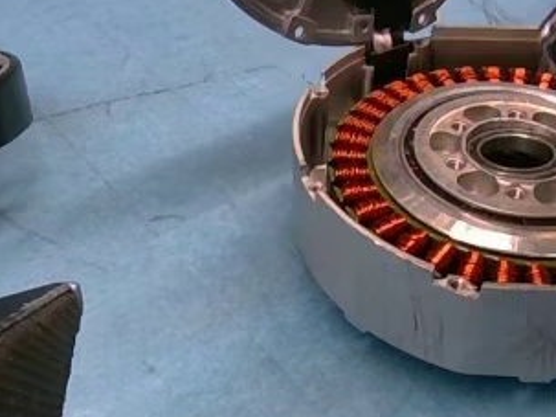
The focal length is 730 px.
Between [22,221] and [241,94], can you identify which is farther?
[241,94]

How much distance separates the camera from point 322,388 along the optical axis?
142 mm

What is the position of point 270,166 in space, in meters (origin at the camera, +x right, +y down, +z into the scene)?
(-0.002, -0.011, 0.197)

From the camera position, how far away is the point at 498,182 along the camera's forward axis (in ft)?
0.483

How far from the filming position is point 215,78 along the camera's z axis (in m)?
0.233

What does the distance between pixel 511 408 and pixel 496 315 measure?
0.093 feet

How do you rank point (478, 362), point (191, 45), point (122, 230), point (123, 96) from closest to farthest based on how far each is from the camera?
point (478, 362) → point (122, 230) → point (123, 96) → point (191, 45)

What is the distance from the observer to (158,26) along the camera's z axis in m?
0.260

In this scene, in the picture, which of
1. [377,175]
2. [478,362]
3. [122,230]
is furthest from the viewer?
[122,230]

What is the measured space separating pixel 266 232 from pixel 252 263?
11 mm

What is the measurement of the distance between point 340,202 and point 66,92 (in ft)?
0.381

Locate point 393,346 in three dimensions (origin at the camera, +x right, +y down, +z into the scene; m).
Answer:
(0.024, 0.029, 0.150)

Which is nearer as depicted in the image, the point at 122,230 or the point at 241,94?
the point at 122,230

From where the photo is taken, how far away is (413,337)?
134mm

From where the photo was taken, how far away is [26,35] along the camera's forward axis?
257 millimetres

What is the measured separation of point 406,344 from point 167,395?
0.048 m

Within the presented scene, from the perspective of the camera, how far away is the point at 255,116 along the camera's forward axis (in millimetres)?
217

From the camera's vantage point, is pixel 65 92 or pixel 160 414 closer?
pixel 160 414

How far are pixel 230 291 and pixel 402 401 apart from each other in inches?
1.80

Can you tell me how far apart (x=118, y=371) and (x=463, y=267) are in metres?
0.071

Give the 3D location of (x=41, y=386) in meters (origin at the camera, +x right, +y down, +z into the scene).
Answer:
(-0.029, 0.022, 0.087)

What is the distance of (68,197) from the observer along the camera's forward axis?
0.188 meters

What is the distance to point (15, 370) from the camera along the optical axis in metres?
0.078
